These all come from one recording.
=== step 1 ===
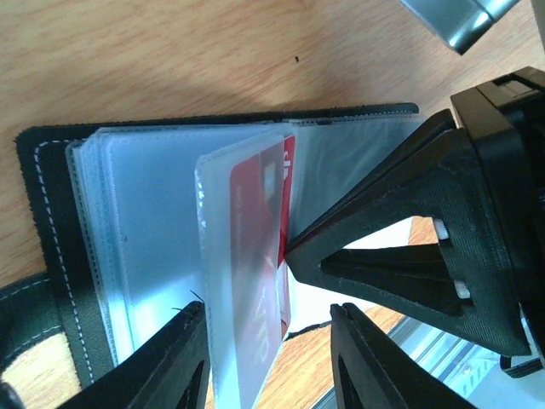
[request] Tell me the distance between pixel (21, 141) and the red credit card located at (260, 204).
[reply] Around 6.5 cm.
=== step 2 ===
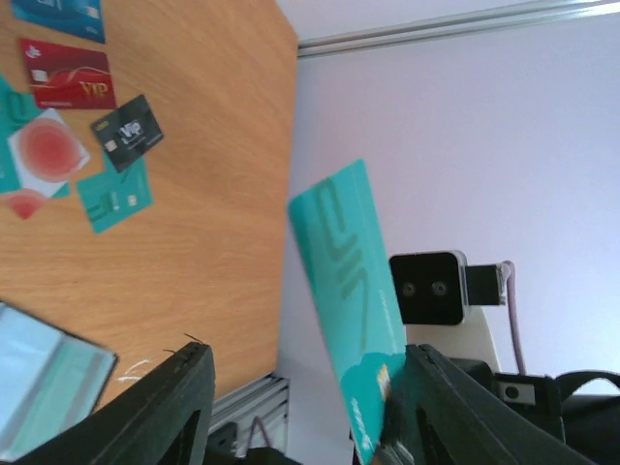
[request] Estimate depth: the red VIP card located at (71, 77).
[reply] Around 33.9 cm.
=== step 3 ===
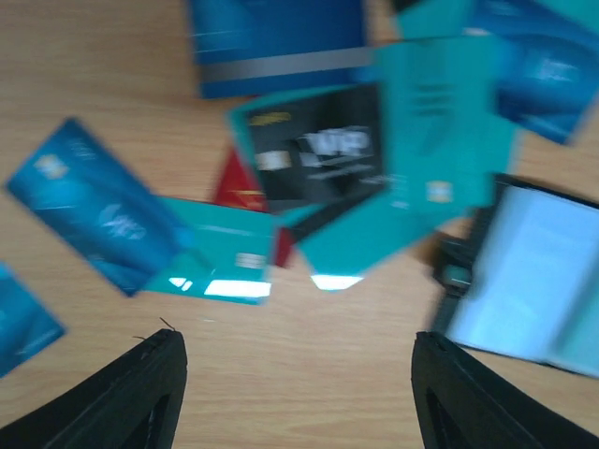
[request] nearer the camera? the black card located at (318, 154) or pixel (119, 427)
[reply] Pixel (119, 427).
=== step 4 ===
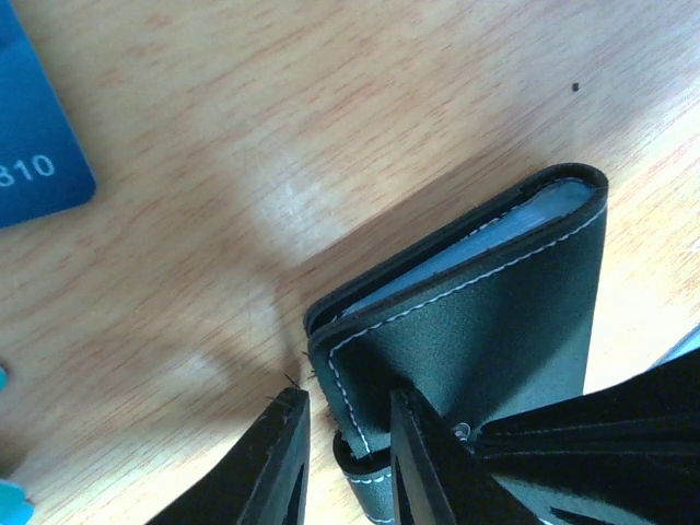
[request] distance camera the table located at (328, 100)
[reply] Around 6.9 cm.
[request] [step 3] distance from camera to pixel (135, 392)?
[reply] Around 7.1 cm.
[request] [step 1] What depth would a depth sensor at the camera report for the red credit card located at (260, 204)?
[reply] Around 10.0 cm.
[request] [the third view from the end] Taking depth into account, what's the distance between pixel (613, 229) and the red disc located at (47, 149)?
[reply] Around 77.6 cm.
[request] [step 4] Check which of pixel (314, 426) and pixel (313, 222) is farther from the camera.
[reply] Pixel (314, 426).
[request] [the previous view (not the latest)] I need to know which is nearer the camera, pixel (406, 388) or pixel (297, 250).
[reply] Pixel (297, 250).
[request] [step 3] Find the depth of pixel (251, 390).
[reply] Around 22.3 cm.
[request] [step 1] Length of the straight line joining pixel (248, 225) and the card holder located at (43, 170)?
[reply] Around 5.7 cm.
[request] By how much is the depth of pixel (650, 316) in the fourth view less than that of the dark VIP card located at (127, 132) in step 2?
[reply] 21.6 cm.
